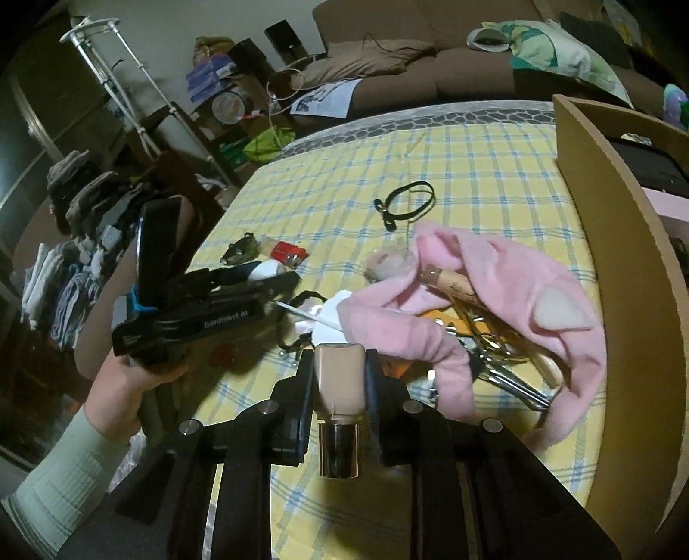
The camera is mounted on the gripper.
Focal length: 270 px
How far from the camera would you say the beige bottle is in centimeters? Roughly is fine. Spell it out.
Eleven centimetres

